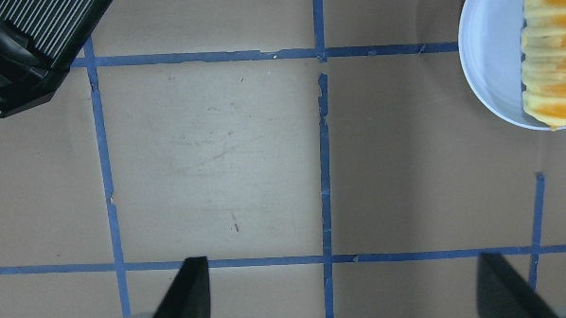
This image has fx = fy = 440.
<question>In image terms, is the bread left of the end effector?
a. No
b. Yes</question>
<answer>a. No</answer>
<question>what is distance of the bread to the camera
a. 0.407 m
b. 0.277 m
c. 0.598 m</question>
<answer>a. 0.407 m</answer>
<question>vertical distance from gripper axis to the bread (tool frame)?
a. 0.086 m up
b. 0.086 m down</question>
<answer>a. 0.086 m up</answer>
